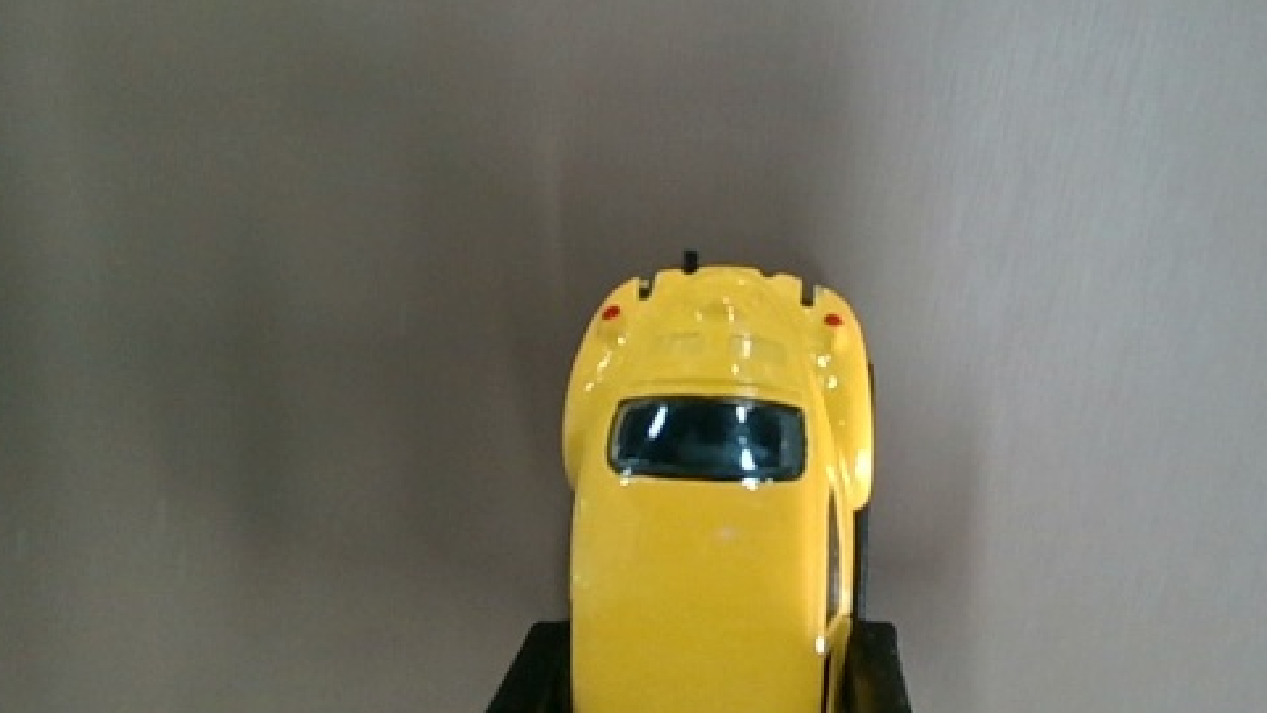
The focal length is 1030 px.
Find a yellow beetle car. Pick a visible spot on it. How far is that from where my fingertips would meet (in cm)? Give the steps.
Where the fingertips would meet: pixel (709, 678), depth ≈ 16.4 cm
Yellow beetle car: pixel (716, 431), depth ≈ 12.3 cm
Ahead = object depth - fingertip depth = 12.3 - 16.4 = -4.1 cm
Right of the fingertips ≈ 0.3 cm
Down from the fingertips ≈ -4.5 cm
Straight-line distance = sqrt(ahead^2 + right^2 + down^2) = sqrt((-4.1)^2 + 0.3^2 + (-4.5)^2) = 6.1 cm
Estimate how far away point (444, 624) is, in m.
0.18
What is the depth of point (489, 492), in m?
0.18
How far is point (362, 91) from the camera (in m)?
0.17
